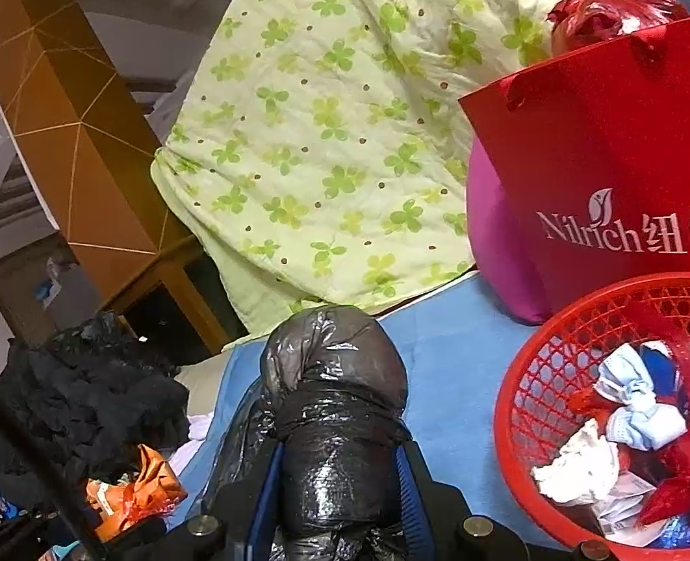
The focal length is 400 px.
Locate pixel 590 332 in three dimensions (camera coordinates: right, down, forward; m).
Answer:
(0.203, 0.035, 0.283)

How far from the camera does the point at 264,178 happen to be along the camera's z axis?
1219 millimetres

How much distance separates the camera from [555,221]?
358mm

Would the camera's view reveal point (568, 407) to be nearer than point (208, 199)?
Yes

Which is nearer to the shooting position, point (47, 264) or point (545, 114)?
point (545, 114)

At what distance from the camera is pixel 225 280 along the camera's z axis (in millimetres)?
1370

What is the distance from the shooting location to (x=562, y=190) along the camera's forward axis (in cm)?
31.9

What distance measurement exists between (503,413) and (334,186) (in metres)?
1.023

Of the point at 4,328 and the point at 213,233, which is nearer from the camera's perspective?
the point at 213,233

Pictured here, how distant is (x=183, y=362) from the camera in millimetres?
1318

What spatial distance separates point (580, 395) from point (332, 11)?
3.971ft

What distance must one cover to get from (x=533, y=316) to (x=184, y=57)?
417.4cm

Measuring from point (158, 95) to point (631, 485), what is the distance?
4.786m

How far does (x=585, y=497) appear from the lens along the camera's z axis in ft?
0.604

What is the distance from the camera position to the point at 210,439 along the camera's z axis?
80.8 centimetres

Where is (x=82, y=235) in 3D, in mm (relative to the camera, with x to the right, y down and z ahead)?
(-956, -202, 1236)

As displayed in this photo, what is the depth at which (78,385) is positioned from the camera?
76.4cm
